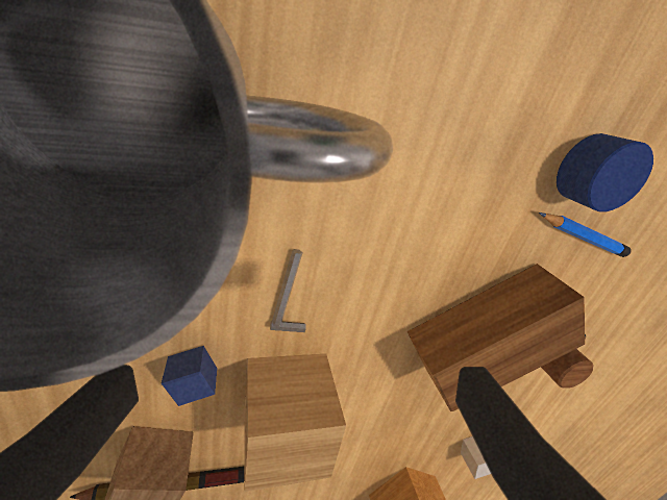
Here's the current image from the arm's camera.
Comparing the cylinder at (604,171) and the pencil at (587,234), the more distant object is the pencil.
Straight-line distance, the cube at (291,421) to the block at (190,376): 55 mm.
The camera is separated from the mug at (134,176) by 127 mm.
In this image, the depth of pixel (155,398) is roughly 191 mm.
